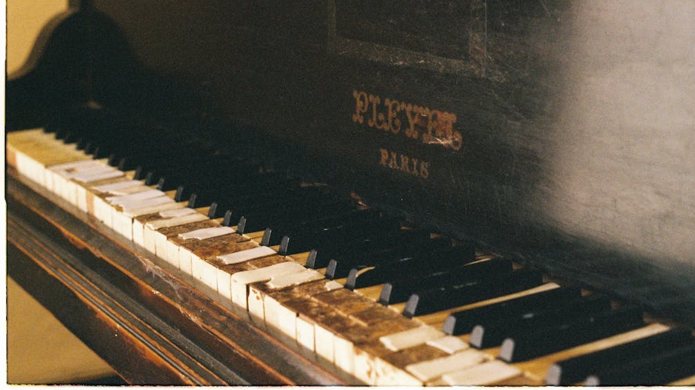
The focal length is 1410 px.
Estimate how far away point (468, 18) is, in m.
0.897
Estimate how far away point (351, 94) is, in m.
1.033
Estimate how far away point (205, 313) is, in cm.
90.8
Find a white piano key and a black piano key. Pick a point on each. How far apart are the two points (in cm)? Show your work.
White piano key: at (446, 364), depth ≈ 75.1 cm
Black piano key: at (615, 357), depth ≈ 74.5 cm
Gap in the image plane ≈ 8.9 cm
Depth gap = 75.1 - 74.5 = 0.6 cm
Straight-line distance = sqrt(gap in the image plane^2 + depth gap^2) = sqrt(8.9^2 + 0.6^2) = 8.9 cm
